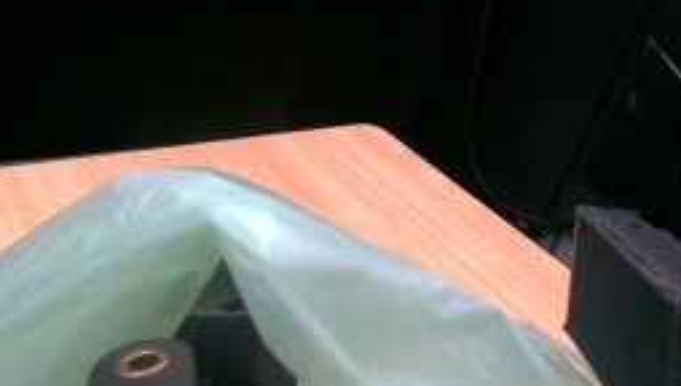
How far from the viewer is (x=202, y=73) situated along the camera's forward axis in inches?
53.39

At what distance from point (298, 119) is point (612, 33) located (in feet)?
2.735

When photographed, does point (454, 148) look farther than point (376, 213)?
Yes

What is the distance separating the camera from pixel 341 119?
5.360 ft

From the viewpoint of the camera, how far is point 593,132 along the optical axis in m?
1.554

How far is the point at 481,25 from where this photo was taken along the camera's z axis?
1.498m

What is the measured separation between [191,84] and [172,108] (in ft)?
0.230

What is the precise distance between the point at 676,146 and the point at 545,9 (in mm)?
861

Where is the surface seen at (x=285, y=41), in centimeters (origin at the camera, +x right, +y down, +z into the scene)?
(-12.8, -36.1, 141.7)

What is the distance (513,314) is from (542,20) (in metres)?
1.192

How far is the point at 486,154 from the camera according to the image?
1666mm

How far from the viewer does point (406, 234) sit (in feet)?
1.819

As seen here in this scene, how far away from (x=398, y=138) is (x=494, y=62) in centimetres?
33.5

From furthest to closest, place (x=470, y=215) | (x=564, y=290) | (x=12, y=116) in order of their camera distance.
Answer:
1. (x=12, y=116)
2. (x=470, y=215)
3. (x=564, y=290)

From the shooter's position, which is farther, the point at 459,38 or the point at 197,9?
the point at 459,38

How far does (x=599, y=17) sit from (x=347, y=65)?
651 millimetres

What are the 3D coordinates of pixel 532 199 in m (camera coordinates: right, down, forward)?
(0.569, 0.020, 1.687)

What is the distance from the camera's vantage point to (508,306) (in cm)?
49.2

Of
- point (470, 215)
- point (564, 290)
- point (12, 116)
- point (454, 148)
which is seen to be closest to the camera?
point (564, 290)

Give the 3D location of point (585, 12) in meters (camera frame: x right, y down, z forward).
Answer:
(0.619, -0.457, 1.431)

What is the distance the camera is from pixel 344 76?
1.555 m

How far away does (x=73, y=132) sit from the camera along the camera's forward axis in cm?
126.2

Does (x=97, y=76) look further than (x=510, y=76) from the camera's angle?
No
